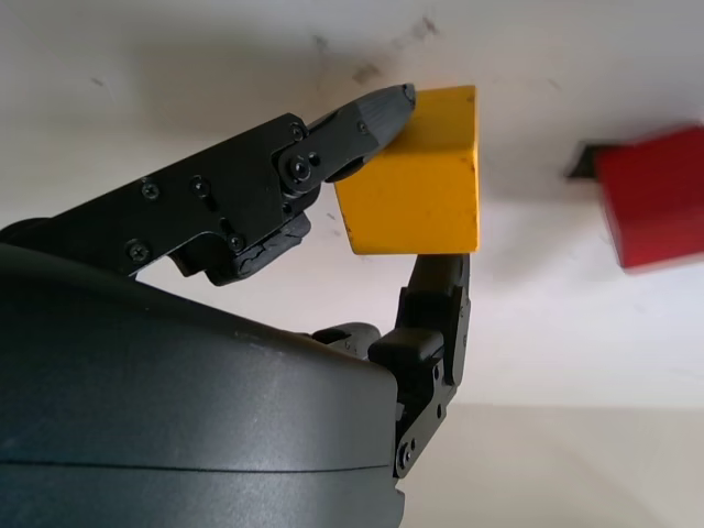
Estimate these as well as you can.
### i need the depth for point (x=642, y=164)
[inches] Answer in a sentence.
Seen from the camera, point (x=642, y=164) lies at a depth of 8.0 in.

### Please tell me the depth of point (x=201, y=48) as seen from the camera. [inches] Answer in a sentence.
From where the picture was taken, point (x=201, y=48) is about 7.0 in away.

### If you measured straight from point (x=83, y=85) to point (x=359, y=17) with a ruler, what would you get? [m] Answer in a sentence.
The 3D distance between point (x=83, y=85) and point (x=359, y=17) comes to 0.129 m.

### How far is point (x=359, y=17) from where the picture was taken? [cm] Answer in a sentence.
The camera sees point (x=359, y=17) at a depth of 16.5 cm.

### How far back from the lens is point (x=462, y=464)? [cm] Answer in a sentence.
Seen from the camera, point (x=462, y=464) lies at a depth of 70.4 cm.

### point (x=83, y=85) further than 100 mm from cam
Yep

